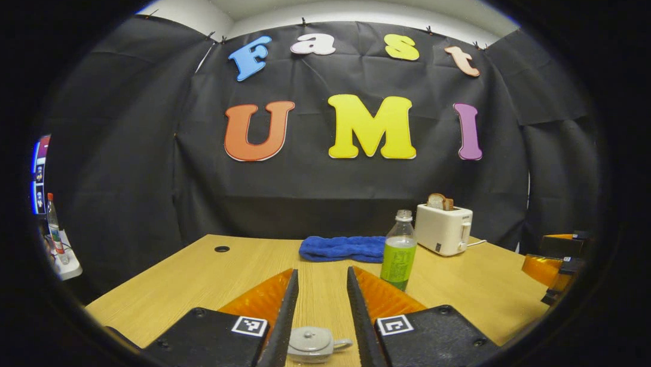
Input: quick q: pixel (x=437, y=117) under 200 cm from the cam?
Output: Yes
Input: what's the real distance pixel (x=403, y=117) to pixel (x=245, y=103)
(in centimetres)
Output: ~67.0 cm
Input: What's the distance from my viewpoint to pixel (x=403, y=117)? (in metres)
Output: ~0.666 m
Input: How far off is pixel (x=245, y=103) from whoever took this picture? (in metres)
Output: ~0.733 m
